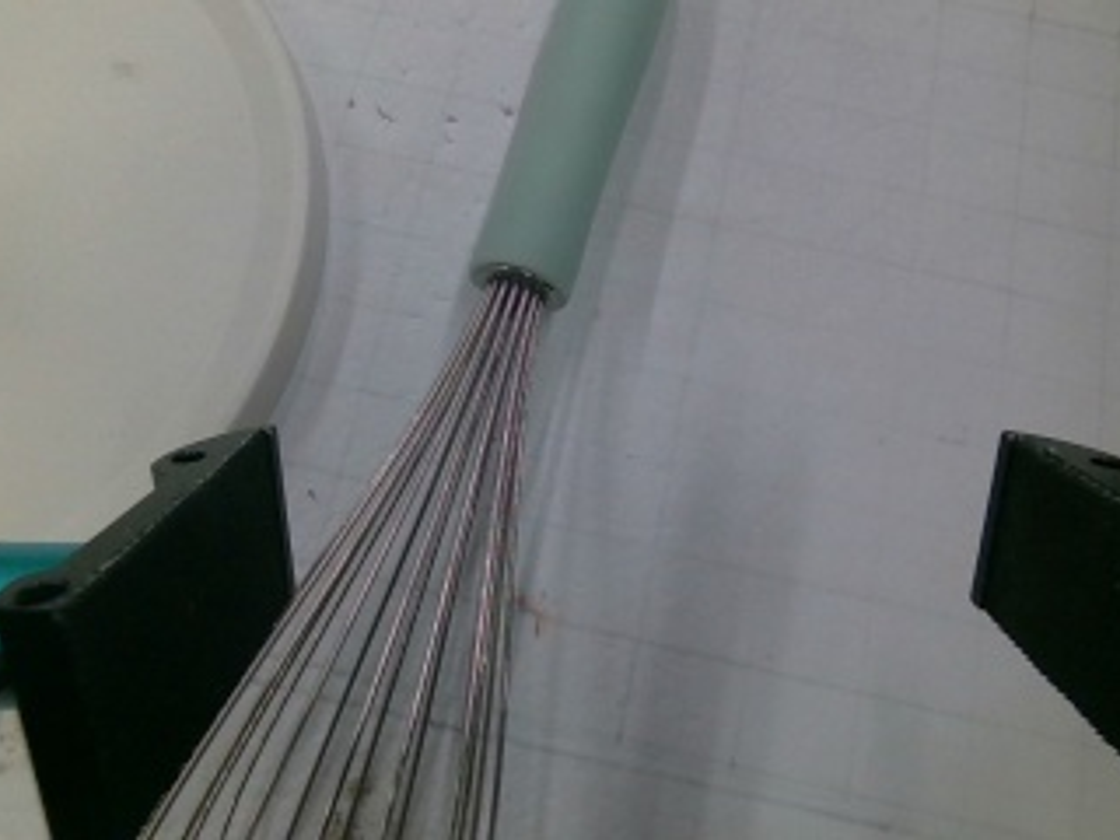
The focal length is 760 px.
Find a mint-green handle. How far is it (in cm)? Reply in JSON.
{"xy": [554, 190], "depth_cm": 15.7}
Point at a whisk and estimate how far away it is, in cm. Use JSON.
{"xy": [351, 747], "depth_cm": 15.2}
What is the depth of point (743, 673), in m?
0.158
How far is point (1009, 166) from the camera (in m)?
0.189
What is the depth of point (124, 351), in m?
0.161
